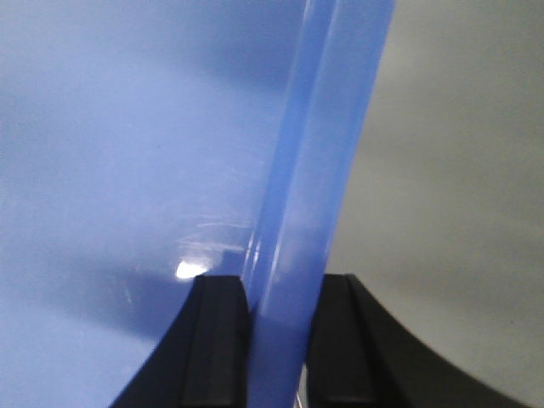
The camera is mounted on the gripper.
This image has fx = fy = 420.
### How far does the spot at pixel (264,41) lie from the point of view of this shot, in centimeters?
Around 16 centimeters.

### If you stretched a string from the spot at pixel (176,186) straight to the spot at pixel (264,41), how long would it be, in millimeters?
Around 63 millimeters.

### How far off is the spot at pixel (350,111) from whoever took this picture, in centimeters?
Around 10 centimeters.

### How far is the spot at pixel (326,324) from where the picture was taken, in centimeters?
Around 9 centimeters.

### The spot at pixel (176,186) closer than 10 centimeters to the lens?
No.

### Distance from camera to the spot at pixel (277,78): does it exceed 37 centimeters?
No.

